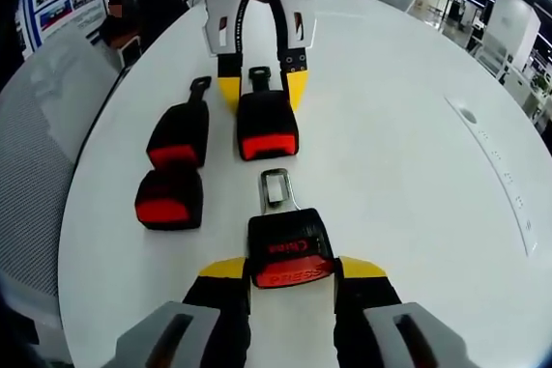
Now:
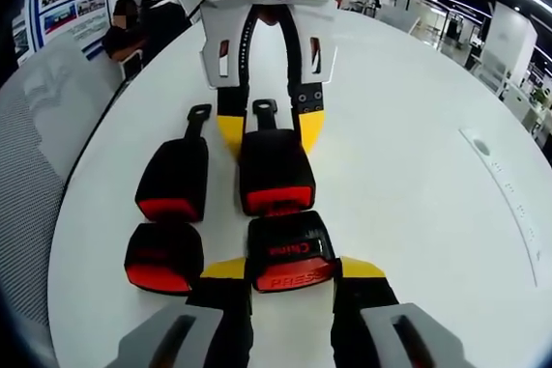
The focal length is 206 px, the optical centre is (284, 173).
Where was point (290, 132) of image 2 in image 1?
[280, 93]
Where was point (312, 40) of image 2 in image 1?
[296, 14]
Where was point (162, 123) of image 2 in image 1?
[167, 94]
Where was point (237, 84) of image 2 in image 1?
[234, 51]
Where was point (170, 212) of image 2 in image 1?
[176, 160]
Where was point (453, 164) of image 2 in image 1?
[438, 127]
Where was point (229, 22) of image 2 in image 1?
[227, 2]
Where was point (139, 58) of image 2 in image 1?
[138, 44]
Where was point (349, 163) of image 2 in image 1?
[334, 119]
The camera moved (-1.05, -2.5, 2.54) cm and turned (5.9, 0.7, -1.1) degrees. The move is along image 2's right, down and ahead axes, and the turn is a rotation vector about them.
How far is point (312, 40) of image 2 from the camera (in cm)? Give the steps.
Same point in image 1: (296, 14)
Lens distortion: too large to triangulate
Depth by eye ≈ 12.5 cm
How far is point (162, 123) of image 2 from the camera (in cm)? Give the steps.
Same point in image 1: (167, 94)
Lens distortion: too large to triangulate
Depth by eye ≈ 22.3 cm
